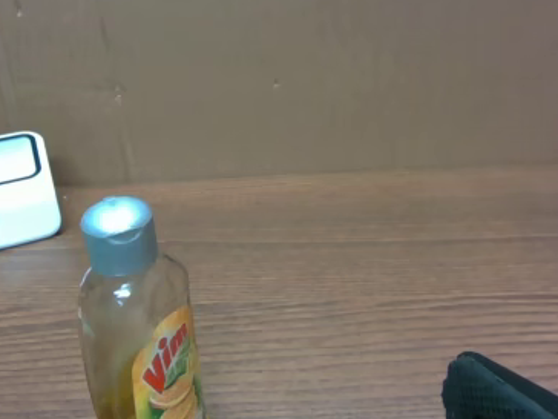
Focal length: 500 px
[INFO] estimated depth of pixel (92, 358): 8.9in.
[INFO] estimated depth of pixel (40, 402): 12.5in.
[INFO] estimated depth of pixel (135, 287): 8.5in.
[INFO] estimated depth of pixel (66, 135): 23.9in.
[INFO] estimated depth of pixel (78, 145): 24.2in.
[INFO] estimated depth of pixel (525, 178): 23.7in.
